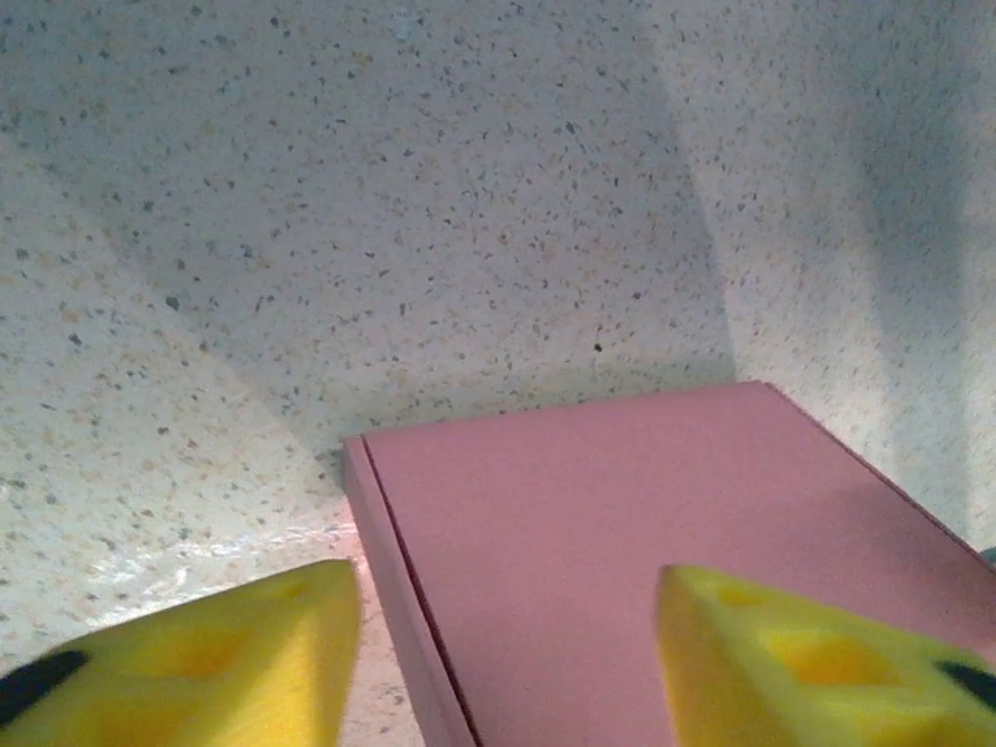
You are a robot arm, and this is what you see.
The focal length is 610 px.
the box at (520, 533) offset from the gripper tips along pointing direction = 0.072 m
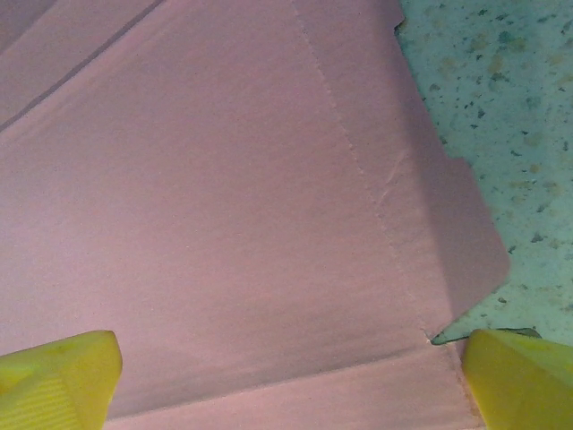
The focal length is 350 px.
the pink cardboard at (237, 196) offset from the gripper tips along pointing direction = 0.039 m
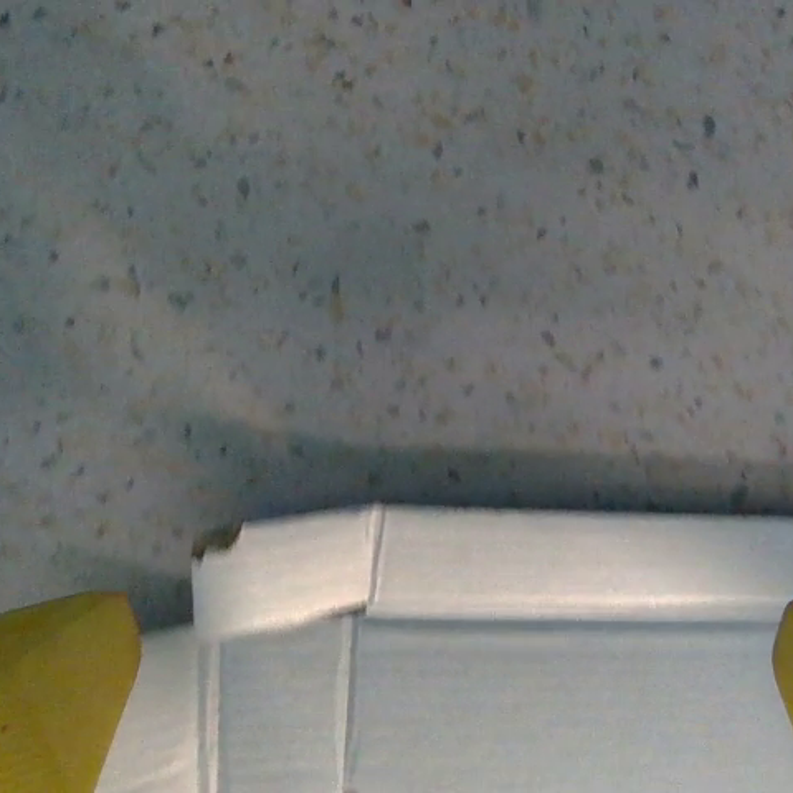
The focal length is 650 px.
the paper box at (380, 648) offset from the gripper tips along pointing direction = 0.036 m
